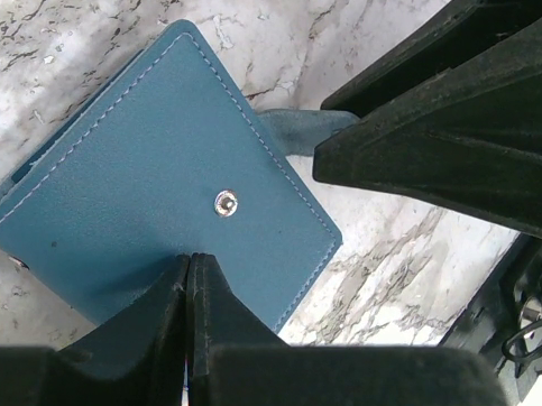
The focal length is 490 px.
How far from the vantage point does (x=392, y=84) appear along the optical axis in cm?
15.3

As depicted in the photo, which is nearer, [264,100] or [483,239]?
[264,100]

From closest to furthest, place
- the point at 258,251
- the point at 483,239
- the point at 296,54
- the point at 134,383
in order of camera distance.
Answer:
the point at 134,383
the point at 258,251
the point at 296,54
the point at 483,239

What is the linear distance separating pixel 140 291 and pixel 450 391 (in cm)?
11.7

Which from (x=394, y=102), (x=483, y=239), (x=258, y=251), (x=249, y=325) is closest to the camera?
(x=249, y=325)

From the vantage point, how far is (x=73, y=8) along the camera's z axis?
13.0 centimetres

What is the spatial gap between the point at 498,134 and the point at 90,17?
0.114m

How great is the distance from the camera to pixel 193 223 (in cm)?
14.6

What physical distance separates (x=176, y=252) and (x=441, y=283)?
18.7 cm

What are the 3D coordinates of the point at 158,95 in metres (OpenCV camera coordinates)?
(-0.031, -0.029, 0.131)

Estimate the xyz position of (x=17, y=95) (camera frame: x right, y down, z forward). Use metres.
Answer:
(-0.068, -0.029, 0.124)

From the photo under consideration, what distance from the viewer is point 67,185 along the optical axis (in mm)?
119

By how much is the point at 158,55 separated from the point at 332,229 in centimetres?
9.2

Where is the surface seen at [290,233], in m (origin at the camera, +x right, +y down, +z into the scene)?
(0.006, 0.011, 0.172)

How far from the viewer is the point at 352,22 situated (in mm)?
204

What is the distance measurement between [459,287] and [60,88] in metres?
0.250

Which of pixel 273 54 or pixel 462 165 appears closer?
pixel 462 165

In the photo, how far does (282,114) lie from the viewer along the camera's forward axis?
16.0cm

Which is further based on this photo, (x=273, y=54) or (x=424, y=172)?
(x=273, y=54)

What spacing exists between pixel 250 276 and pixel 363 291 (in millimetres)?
89

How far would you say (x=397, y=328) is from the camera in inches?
10.31

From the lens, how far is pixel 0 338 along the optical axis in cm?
13.0

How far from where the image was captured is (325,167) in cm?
14.7
